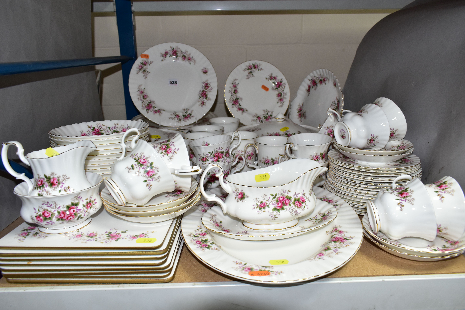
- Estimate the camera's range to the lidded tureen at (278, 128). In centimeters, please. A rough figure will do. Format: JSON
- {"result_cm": 99}
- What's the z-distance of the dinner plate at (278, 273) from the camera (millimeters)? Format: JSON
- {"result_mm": 551}
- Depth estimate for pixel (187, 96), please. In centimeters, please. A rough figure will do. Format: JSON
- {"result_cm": 117}
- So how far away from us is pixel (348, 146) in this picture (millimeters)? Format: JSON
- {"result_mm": 760}
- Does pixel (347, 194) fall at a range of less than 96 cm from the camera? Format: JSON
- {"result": true}
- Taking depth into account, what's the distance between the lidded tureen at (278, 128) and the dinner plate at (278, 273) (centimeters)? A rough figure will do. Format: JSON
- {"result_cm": 51}
